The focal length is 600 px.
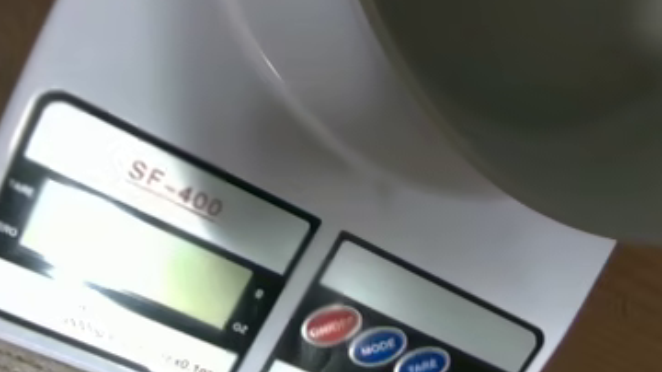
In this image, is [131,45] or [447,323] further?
[447,323]

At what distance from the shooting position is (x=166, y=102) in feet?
0.448

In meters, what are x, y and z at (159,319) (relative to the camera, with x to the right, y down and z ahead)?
(-0.042, 0.033, 0.146)

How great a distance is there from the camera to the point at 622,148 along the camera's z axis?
126 mm

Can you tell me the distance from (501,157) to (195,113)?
0.236 ft

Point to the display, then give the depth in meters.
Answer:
[133,256], 0.142 meters

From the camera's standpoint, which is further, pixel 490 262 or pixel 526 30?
pixel 490 262

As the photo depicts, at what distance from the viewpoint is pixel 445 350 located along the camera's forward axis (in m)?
0.160

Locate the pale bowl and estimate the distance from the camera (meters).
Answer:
[620, 72], 0.138 meters

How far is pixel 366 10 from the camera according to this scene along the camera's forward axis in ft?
0.266

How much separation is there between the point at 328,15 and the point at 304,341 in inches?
3.17

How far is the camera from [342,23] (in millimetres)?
127

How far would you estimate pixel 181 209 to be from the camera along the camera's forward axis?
142 millimetres

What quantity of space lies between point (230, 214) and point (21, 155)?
47mm

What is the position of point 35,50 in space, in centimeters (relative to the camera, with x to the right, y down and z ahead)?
(-6.3, -2.8, 13.1)

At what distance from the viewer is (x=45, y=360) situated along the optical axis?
6.22 inches

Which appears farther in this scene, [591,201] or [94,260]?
[94,260]

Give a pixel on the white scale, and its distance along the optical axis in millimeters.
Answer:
(124, 56), 133 millimeters

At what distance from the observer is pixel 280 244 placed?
147 mm

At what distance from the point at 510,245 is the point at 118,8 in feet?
0.361
